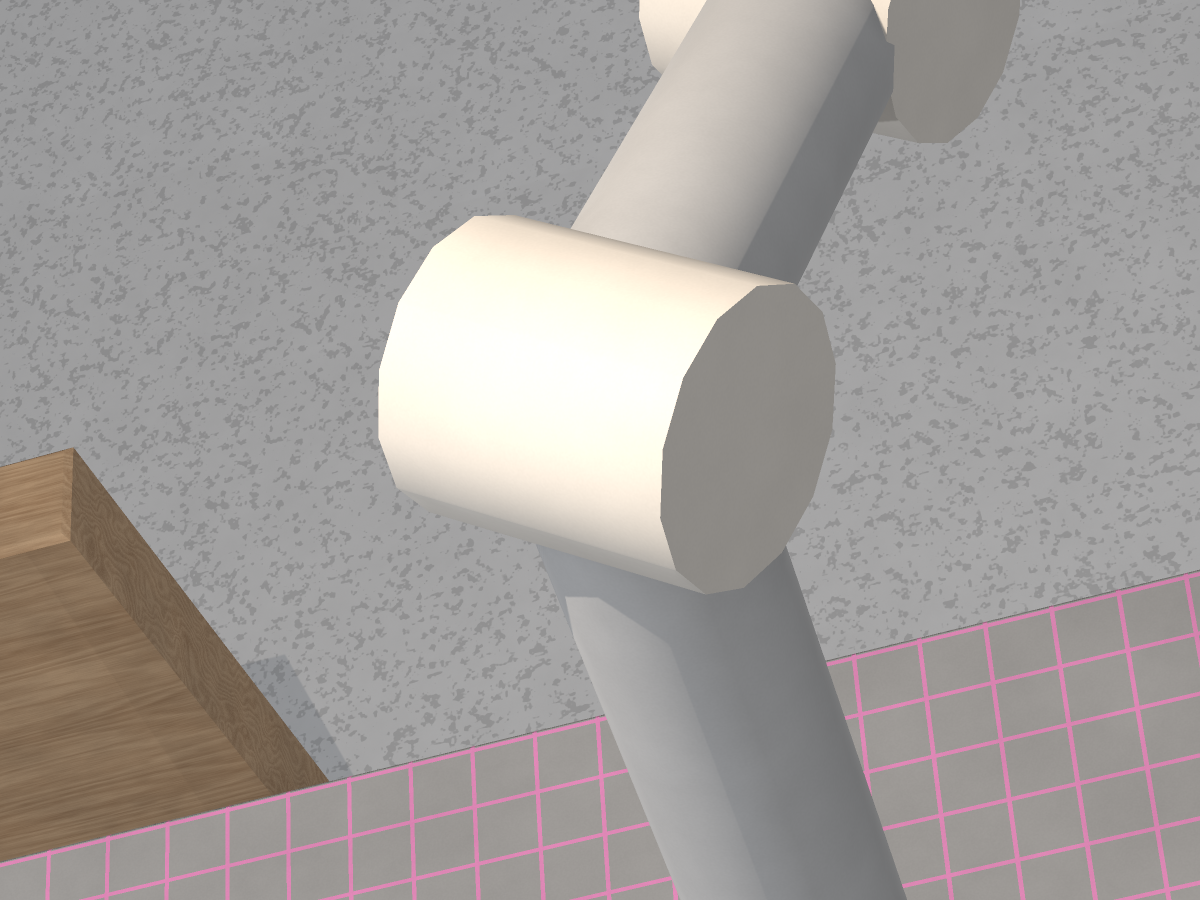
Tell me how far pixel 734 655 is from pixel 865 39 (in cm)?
20.9

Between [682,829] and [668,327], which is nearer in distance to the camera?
[668,327]

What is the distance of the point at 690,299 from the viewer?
3.358ft

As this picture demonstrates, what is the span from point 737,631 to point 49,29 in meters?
2.360

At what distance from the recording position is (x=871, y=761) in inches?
59.47

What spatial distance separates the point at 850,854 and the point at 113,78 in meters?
2.223

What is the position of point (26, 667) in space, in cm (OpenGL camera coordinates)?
(-33.5, -12.7, -233.7)

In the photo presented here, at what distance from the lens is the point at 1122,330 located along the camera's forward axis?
279.7cm

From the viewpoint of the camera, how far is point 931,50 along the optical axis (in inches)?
48.55

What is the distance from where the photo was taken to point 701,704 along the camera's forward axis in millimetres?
1105

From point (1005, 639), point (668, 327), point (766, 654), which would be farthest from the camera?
point (1005, 639)

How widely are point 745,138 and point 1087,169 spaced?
1800mm

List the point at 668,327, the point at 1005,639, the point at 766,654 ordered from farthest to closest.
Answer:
the point at 1005,639 > the point at 766,654 > the point at 668,327

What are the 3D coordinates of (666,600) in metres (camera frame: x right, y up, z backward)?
(0.018, -0.040, -1.075)

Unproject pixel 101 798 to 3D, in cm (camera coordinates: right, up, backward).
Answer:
(-30.5, -21.3, -245.1)

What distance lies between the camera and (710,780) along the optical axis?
1128 mm

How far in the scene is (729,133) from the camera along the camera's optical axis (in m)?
1.123

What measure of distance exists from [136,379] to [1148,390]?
2.653 ft

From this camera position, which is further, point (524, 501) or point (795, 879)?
point (795, 879)

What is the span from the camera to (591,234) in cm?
107.5

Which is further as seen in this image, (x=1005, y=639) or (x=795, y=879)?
(x=1005, y=639)

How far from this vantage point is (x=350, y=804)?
62.30 inches

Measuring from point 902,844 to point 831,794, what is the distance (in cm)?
33.8
